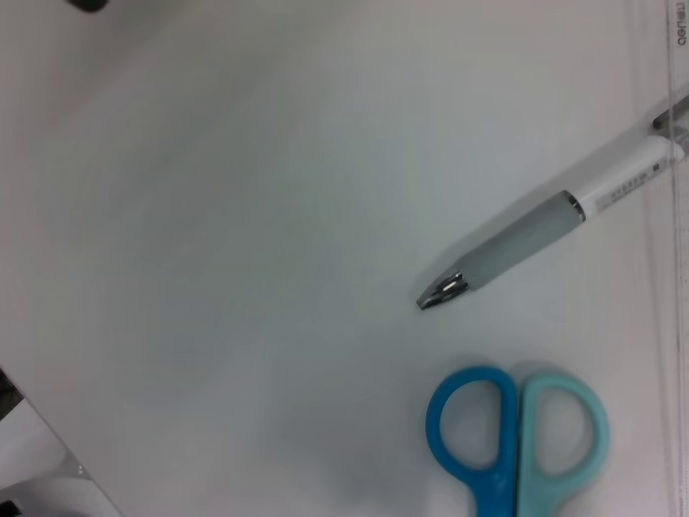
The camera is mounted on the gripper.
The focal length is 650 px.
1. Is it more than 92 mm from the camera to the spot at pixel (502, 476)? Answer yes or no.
yes
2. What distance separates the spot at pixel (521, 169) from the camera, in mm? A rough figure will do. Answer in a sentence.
The image puts the spot at pixel (521, 169) at a depth of 206 mm.
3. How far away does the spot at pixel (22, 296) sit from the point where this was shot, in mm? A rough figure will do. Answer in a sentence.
The spot at pixel (22, 296) appears at a camera distance of 220 mm.
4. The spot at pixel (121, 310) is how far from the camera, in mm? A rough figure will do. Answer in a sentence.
Seen from the camera, the spot at pixel (121, 310) lies at a depth of 216 mm.
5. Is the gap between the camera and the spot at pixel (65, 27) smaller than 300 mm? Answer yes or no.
yes
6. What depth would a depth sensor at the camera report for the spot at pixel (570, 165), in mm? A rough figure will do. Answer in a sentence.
The spot at pixel (570, 165) has a depth from the camera of 205 mm.
